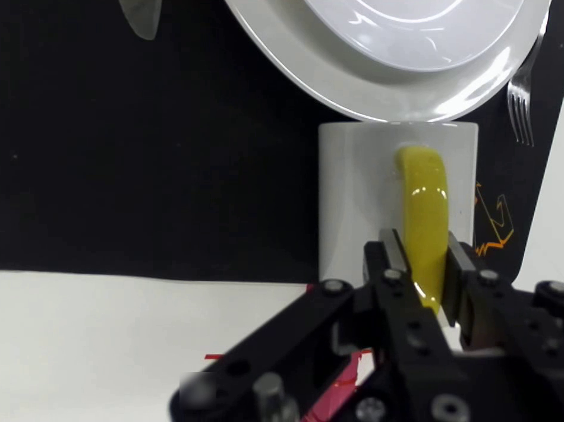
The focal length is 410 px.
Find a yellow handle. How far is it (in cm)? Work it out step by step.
Position in the image: (427, 202)
Edges: (403, 231), (448, 228)
Size in the image = √((448 − 403)² + (231 − 228)²) = 45 px
True size ≈ 1.6 cm
Distance from the camera = focal length × true size / size in the image = 410 × 1.6 / 45 = 14.6 cm
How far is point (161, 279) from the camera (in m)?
0.216
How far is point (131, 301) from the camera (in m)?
0.211
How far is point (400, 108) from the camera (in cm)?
23.2
